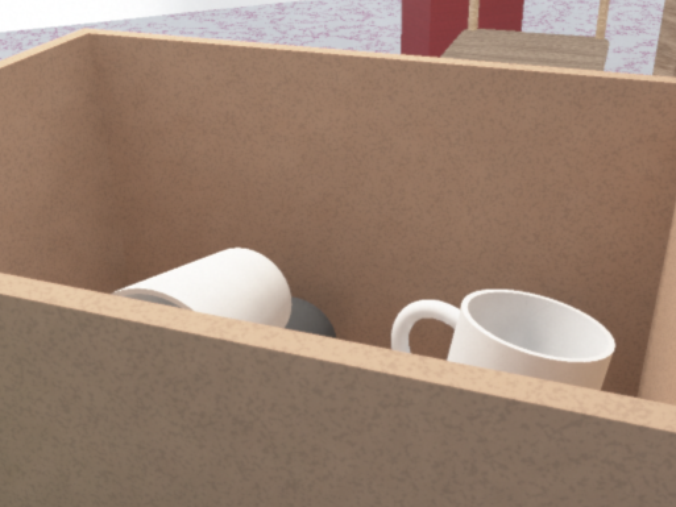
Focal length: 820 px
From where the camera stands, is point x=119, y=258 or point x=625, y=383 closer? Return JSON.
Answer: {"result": "point x=625, y=383"}
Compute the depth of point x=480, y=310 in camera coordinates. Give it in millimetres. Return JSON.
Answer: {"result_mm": 462}
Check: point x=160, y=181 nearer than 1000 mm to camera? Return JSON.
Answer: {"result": true}
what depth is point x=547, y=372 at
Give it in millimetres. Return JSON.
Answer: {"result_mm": 397}
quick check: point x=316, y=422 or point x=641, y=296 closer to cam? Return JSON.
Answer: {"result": "point x=316, y=422"}
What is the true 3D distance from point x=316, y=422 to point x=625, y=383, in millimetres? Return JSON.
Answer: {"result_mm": 351}
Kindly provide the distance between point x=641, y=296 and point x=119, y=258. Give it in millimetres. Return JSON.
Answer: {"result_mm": 372}
